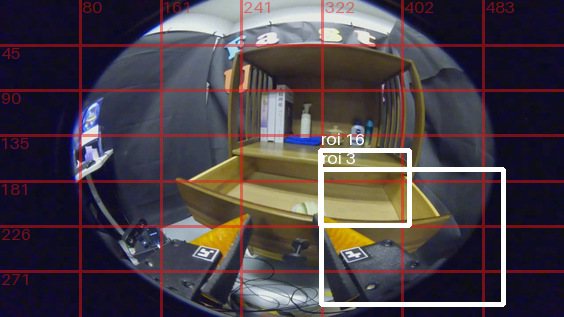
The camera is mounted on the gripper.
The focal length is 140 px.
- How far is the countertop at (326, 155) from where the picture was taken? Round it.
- Maybe 0.39 meters.
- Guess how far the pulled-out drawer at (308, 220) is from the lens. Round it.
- Its depth is about 0.14 meters.
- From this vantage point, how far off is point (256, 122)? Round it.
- It's roughly 0.55 meters from the lens.
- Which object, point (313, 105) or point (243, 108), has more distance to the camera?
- Point (243, 108) lies farther out.
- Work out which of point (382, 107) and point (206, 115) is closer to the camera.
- That would be point (382, 107).
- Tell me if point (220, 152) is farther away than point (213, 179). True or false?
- True
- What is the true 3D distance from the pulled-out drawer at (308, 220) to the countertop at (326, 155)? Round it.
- 0.28 meters
